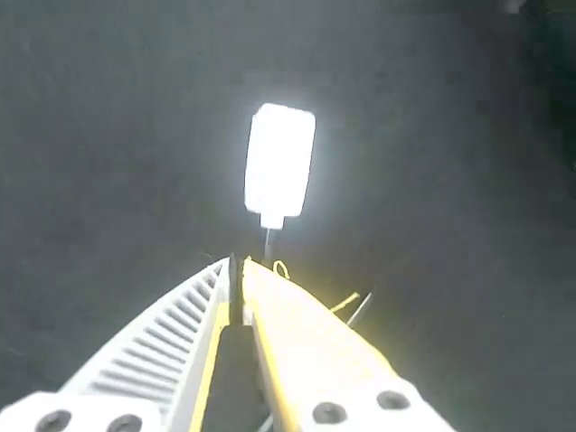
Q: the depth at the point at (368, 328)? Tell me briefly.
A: It's 22.6 cm away.
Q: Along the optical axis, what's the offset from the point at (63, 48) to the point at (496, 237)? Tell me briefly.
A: by 6.5 cm
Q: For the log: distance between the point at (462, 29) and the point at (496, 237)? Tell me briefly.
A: About 12.7 cm.
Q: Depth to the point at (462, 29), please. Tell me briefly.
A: 25.1 cm.
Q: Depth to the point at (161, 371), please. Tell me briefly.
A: 8.3 cm from the camera.
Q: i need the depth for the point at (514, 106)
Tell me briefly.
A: The point at (514, 106) sits about 26.0 cm away.
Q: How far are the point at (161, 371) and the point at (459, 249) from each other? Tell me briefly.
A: Somewhere around 20.2 cm.
